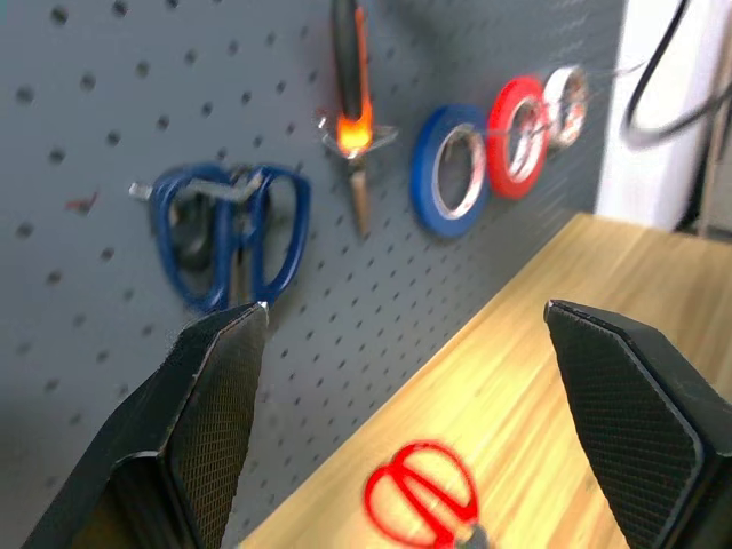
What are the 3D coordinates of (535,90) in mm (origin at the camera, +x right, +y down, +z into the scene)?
(172, -187, 444)

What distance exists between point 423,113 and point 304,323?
0.186 metres

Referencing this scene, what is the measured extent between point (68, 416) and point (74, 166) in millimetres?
129

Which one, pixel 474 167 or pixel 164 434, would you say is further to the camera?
pixel 474 167

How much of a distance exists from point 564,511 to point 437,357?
183 mm

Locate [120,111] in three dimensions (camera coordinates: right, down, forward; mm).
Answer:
(-113, -78, 208)

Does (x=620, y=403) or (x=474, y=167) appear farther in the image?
(x=474, y=167)

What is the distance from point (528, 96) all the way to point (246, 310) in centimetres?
43.2

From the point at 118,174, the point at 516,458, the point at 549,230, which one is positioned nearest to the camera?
the point at 118,174

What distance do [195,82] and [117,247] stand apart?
9.2 centimetres

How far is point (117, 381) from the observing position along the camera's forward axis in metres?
0.243

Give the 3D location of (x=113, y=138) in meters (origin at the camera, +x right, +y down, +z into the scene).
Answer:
(-0.117, -0.066, 0.210)

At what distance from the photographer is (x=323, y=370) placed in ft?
1.170

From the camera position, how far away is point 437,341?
471 millimetres

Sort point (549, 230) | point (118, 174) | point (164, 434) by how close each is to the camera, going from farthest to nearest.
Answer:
point (549, 230) > point (118, 174) > point (164, 434)

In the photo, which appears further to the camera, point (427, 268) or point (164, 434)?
point (427, 268)

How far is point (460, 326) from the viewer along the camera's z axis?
497mm

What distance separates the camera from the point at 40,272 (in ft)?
0.676

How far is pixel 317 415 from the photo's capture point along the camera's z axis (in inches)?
14.45

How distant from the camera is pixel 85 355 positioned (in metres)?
0.230

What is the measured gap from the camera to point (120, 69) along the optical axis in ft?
0.666

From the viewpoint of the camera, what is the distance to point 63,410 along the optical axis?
23.0 centimetres

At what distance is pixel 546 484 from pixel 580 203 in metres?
0.468
